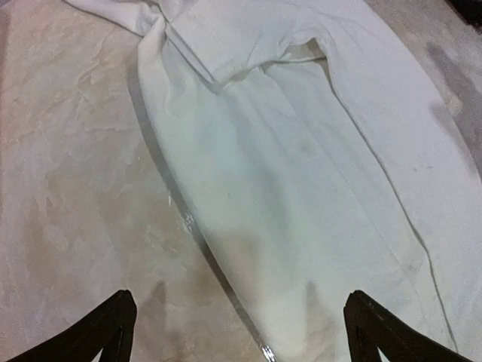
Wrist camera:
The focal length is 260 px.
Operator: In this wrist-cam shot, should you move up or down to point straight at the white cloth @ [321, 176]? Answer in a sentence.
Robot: In this camera frame, the fingers aim at the white cloth once they move up.
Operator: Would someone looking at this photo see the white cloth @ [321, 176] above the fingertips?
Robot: Yes.
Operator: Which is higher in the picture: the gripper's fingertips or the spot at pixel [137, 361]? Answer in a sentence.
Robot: The gripper's fingertips are higher in the picture.
